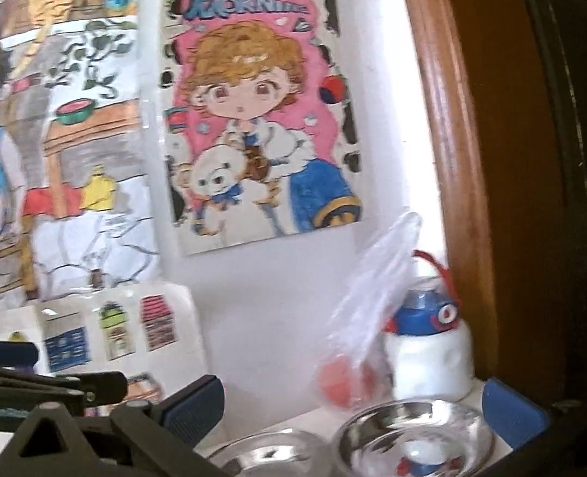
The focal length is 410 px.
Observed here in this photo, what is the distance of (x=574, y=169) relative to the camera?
0.534 meters

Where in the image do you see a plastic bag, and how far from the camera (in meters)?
(367,317), 0.432 meters

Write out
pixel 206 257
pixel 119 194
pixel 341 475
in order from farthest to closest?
1. pixel 206 257
2. pixel 119 194
3. pixel 341 475

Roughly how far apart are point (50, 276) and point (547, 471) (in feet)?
1.550

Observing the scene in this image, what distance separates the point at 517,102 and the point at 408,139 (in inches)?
6.89

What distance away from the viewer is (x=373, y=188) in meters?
0.567

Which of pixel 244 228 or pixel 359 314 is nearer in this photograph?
pixel 359 314

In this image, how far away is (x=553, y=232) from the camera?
0.530m

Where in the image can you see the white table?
(495, 453)

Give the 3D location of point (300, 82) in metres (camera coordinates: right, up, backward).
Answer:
(0.004, 0.210, -0.517)

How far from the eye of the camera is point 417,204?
582 millimetres

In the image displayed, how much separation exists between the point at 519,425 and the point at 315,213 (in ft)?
1.486

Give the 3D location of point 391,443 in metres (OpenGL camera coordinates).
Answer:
(0.097, -0.212, -0.368)

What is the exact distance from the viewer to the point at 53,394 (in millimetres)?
140

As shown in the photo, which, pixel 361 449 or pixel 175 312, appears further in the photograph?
pixel 175 312

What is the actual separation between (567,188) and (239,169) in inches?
19.83

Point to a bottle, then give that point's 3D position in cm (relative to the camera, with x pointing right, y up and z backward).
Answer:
(429, 356), at (15.8, -13.8, -44.1)

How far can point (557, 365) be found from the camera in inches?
21.74

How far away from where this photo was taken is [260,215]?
0.500 metres

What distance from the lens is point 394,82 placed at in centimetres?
57.3
